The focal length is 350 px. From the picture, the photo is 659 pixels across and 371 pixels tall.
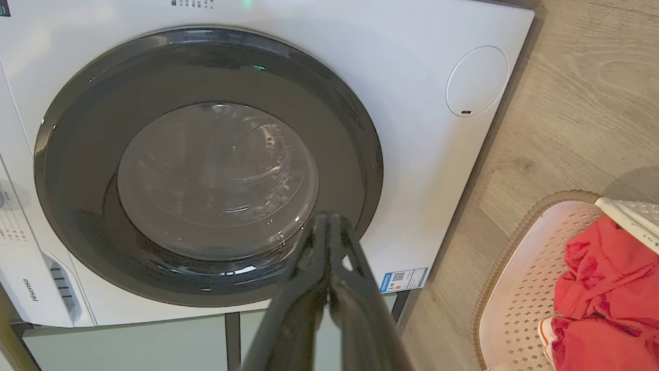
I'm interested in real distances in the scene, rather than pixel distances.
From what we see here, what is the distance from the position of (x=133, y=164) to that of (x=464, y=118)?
0.536 m

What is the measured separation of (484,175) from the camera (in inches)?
26.64

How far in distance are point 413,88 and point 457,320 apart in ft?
1.727

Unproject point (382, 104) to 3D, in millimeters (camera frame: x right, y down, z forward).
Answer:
(82, -126, 537)

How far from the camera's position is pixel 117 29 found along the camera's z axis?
0.398 metres

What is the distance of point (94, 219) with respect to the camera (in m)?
0.520

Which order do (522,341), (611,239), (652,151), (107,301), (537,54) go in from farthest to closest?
(107,301) → (537,54) → (522,341) → (652,151) → (611,239)

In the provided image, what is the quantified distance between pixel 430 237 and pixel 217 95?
519 mm

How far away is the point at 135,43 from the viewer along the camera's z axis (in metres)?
0.390

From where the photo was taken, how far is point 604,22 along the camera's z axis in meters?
0.449

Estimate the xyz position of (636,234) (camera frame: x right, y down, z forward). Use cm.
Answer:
(25.2, 4.0, 28.4)

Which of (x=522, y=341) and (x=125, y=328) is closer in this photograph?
(x=522, y=341)

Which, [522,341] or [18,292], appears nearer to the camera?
[522,341]

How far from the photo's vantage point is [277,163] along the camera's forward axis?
1.902ft

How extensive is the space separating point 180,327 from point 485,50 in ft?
2.503

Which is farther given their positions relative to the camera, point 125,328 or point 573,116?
point 125,328

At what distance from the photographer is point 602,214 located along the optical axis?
1.272 feet

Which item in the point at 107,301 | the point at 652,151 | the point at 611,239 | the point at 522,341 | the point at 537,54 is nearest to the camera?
the point at 611,239

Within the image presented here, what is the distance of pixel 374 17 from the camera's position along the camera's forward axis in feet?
1.525

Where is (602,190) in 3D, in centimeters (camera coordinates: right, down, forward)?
(36.8, 0.7, 46.9)

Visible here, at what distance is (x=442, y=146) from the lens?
0.615 meters

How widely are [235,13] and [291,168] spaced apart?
254 millimetres

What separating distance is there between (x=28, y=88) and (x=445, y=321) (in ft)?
2.876
